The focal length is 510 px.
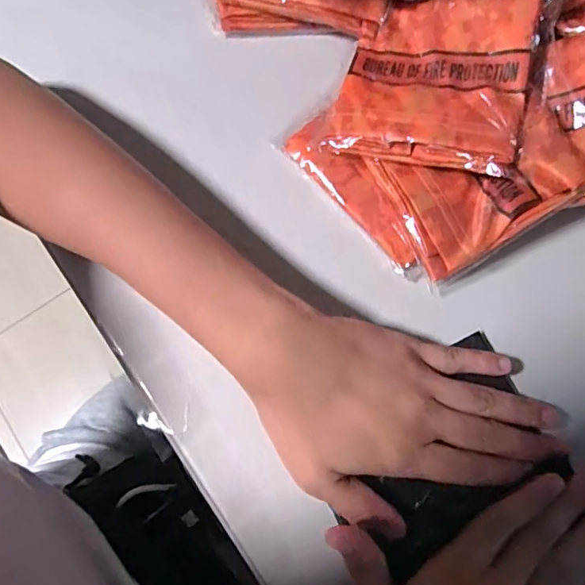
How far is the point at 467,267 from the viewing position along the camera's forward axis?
1.063 ft

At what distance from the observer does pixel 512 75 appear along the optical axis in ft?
1.069

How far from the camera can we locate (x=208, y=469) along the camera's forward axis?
12.22 inches

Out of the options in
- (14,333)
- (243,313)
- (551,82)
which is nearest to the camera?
(243,313)

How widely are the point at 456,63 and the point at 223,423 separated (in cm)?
28.1

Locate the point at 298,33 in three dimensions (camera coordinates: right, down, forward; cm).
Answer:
(0.5, -19.4, 38.5)

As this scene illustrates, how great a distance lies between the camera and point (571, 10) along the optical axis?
1.119 ft

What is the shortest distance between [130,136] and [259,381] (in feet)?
0.675

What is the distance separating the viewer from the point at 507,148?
0.314 m

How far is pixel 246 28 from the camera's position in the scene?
0.384m

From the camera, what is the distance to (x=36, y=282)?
1.125m

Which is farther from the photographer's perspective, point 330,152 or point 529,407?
point 330,152

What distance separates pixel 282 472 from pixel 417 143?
0.221 m

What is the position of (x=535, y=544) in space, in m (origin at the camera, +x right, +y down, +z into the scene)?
(0.132, 0.137, 0.274)

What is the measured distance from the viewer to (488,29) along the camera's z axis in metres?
0.334

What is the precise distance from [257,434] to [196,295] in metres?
0.096

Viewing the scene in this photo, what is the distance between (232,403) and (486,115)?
0.792ft

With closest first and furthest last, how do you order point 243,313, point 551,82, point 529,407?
1. point 243,313
2. point 529,407
3. point 551,82

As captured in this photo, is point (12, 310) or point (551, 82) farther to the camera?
point (12, 310)

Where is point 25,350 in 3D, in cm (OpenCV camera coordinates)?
(-56.2, 12.3, 111.3)

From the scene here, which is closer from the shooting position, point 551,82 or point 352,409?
point 352,409

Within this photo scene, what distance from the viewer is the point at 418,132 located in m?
0.325

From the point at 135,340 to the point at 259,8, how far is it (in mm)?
253
